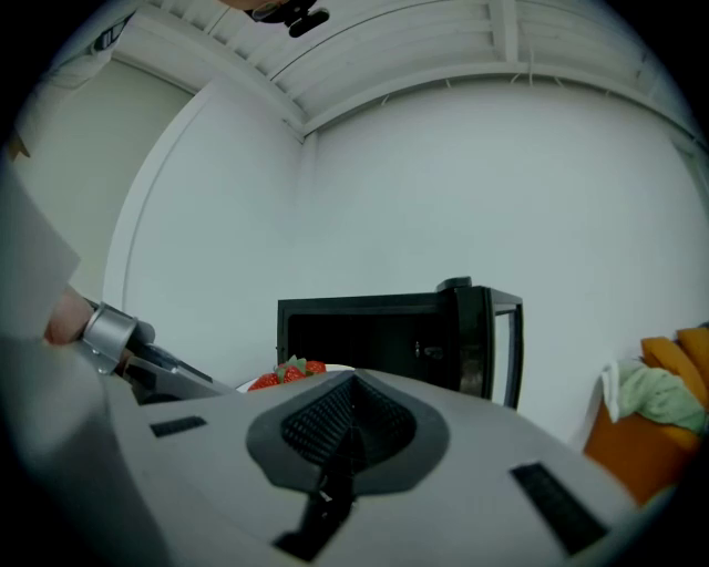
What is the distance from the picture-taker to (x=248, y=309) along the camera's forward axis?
2.784ft

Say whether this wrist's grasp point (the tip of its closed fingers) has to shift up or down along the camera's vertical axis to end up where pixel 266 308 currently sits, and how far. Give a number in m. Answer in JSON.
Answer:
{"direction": "down", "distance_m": 0.094}

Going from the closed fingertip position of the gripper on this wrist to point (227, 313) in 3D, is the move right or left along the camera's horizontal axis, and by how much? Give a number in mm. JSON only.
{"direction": "left", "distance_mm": 661}

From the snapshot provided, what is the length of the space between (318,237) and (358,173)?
52.7cm

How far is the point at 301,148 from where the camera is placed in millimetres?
1314

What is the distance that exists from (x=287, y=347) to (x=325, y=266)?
72.6cm

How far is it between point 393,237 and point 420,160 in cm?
54.8

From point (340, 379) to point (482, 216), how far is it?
95.5 cm

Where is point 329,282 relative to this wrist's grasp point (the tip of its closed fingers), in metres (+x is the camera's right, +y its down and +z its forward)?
(-0.153, -0.062, 0.884)

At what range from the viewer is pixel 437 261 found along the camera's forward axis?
0.764m

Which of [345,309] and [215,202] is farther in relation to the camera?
[215,202]

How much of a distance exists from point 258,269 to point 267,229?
279 mm

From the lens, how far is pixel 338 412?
8.7cm

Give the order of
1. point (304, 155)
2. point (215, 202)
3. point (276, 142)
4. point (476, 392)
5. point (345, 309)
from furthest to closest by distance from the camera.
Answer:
point (304, 155), point (276, 142), point (215, 202), point (345, 309), point (476, 392)

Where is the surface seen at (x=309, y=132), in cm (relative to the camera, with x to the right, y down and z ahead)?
(-46.1, -150.1, 128.5)

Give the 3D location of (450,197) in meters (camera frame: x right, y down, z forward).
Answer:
(0.496, -0.460, 0.762)

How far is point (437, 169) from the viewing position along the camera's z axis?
80.5 centimetres

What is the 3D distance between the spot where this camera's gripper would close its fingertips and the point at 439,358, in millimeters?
228

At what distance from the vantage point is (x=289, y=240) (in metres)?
1.162

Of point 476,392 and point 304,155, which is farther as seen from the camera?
point 304,155

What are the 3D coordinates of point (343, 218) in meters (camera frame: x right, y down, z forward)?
(-0.079, -0.417, 1.019)

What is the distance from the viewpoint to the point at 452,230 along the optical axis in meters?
0.746

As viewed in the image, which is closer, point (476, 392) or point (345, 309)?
point (476, 392)

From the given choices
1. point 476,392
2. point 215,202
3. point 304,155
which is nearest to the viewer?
point 476,392

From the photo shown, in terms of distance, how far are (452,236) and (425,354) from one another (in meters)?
0.685

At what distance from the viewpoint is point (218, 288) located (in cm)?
71.2

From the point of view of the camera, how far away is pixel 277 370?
161mm
